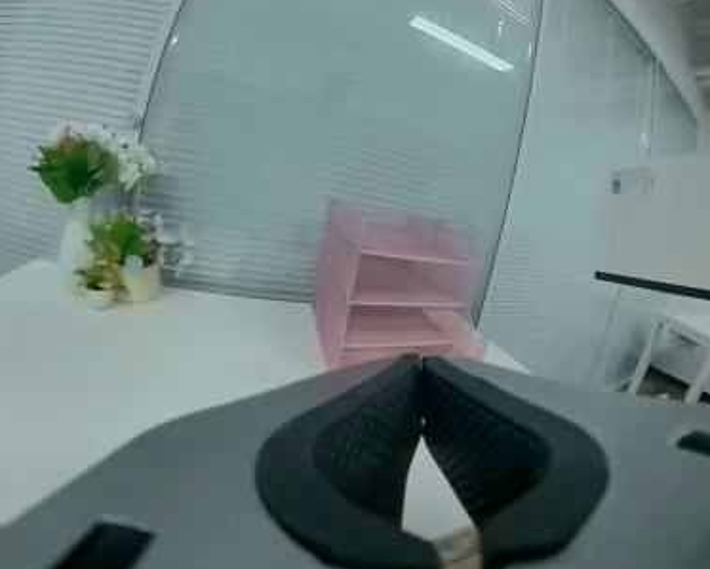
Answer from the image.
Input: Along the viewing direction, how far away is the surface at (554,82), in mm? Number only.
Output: 762
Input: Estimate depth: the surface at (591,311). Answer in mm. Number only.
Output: 1256
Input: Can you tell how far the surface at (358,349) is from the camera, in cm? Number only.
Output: 51.6
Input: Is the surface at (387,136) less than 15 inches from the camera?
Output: No.
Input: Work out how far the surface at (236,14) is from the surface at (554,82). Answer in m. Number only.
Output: 1.148
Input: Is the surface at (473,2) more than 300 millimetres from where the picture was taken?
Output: Yes.
